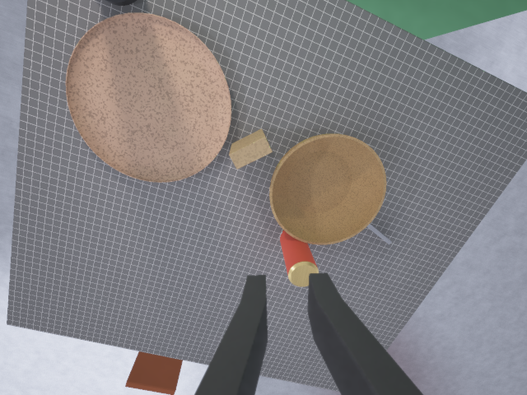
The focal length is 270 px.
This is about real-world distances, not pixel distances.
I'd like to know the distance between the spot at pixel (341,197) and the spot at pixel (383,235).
about 12.8 centimeters

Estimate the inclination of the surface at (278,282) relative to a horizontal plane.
about 0°

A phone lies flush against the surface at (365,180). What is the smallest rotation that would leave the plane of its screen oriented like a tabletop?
about 47°

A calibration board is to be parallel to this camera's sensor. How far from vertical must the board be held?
about 68°

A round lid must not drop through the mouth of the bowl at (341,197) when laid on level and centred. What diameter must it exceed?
about 20.2 centimeters

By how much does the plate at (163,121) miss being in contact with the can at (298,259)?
about 20.8 centimeters

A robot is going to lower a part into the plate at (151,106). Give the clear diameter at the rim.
about 26.5 centimeters

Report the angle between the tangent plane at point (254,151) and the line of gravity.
about 90°

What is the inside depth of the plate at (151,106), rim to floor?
about 1.6 centimeters

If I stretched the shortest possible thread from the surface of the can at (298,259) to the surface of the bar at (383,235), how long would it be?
about 12.0 centimeters

